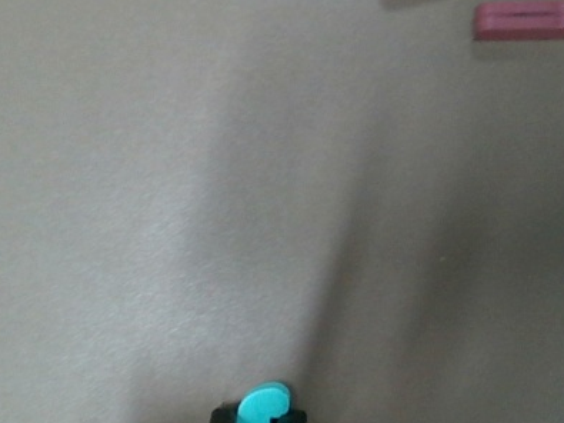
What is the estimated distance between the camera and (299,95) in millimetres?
162

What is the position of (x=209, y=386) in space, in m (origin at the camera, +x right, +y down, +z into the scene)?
(-0.021, 0.051, 0.159)

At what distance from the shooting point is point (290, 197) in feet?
0.527

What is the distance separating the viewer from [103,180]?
16.4cm

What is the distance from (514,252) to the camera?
0.156 metres

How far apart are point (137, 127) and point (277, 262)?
57 mm

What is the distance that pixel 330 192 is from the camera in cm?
16.0

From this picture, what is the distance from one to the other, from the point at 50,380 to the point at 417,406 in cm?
10.7

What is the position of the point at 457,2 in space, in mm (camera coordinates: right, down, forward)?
(51, -61, 162)

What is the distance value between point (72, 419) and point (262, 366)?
0.191 ft

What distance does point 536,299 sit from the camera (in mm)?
155

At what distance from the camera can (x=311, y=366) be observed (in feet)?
0.516

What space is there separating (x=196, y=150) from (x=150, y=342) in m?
0.057

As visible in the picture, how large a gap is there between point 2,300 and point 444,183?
13.4 centimetres

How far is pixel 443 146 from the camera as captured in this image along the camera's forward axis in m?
0.159

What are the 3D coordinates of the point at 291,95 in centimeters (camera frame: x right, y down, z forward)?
(0.3, -3.4, 16.2)

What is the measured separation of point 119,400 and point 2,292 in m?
0.047

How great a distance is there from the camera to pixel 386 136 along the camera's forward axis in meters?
0.160
